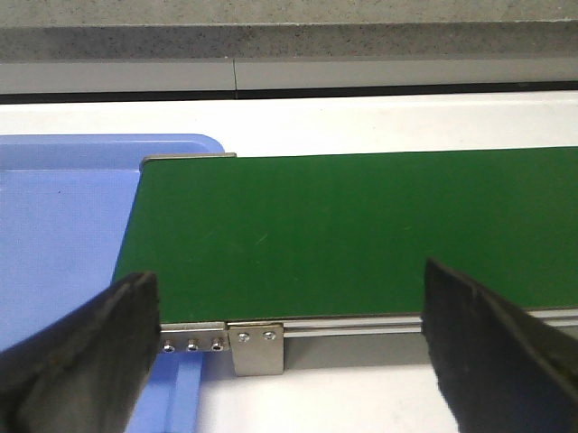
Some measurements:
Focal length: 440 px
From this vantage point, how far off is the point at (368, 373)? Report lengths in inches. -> Approx. 12.2in
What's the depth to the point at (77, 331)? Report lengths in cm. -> Approx. 7.9cm
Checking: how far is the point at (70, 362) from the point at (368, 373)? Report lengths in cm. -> Approx. 27.0cm
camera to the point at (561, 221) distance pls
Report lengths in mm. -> Approx. 317mm
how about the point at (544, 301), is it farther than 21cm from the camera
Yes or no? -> Yes
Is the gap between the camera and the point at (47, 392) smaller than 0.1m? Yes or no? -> Yes
